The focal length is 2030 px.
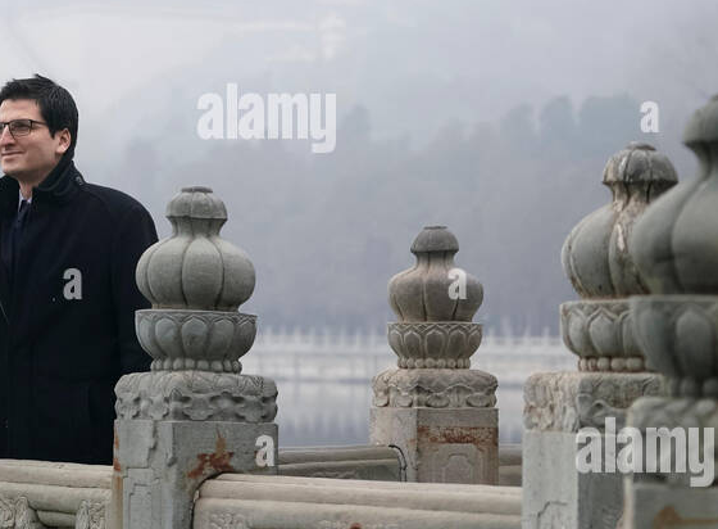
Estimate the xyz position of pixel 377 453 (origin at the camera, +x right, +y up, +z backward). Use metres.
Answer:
(0.08, -0.82, -8.84)

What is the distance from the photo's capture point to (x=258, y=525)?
217 inches

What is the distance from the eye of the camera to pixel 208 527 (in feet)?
18.6

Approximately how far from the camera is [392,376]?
368 inches

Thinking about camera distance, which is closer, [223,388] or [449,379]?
[223,388]

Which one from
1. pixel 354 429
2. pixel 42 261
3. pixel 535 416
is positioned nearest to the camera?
pixel 535 416

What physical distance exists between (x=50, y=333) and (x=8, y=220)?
0.46 m

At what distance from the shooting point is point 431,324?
9.36 metres

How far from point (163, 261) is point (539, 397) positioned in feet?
6.28

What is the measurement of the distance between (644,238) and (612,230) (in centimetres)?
93

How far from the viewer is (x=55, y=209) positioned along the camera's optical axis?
6772mm

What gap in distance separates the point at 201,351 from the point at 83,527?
2.43ft

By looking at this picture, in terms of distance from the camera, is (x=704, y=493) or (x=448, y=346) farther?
(x=448, y=346)

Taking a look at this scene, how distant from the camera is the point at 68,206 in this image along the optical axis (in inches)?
266

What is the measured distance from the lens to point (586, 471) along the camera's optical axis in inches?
152

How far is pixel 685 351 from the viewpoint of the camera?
321 centimetres

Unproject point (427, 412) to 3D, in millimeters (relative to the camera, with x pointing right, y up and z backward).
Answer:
(306, -664, -9192)

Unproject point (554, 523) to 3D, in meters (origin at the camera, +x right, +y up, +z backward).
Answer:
(0.38, -0.50, -4.01)

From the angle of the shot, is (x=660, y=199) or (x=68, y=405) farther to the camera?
(x=68, y=405)

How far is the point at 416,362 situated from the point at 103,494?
11.7 feet

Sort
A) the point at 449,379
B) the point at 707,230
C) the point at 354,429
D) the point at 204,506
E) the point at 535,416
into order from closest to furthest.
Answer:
the point at 707,230
the point at 535,416
the point at 204,506
the point at 449,379
the point at 354,429

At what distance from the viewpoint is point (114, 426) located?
6.06m

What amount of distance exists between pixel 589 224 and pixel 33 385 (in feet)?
9.91
